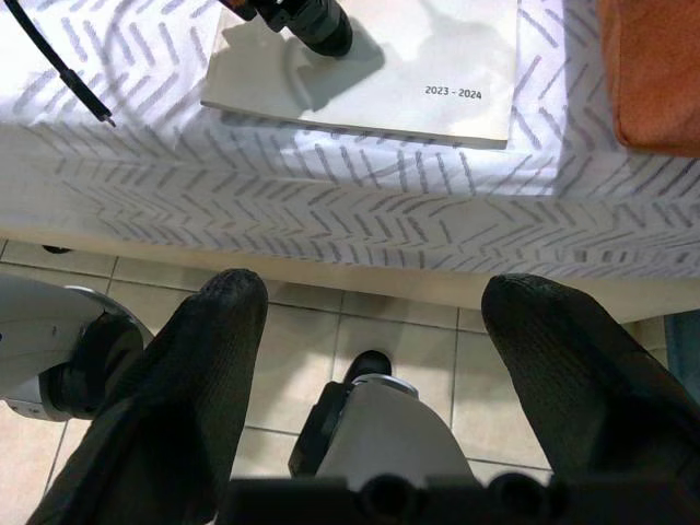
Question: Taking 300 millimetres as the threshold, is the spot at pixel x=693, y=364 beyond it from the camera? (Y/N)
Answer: Y

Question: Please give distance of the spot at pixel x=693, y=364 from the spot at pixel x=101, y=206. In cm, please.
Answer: 74.5

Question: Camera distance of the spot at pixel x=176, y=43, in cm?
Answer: 28.5

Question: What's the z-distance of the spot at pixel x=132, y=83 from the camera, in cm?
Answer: 28.7

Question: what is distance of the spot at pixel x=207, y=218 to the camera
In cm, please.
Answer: 42.3

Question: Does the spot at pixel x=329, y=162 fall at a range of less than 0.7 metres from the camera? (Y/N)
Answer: Y

